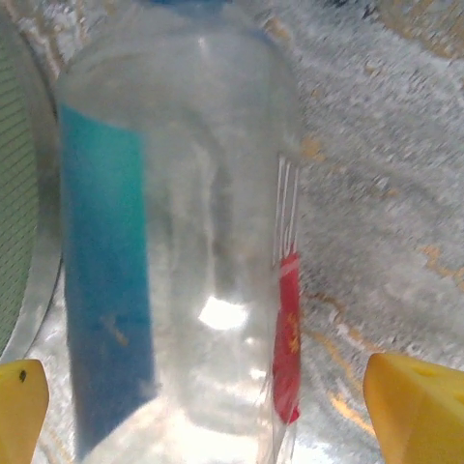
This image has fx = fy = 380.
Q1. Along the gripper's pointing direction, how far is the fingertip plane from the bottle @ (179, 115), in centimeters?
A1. Around 5.3 centimeters.

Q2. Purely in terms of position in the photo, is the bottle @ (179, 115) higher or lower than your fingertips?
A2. Higher.

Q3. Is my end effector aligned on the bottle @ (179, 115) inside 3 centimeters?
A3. No.

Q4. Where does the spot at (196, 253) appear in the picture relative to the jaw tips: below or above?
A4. Above.

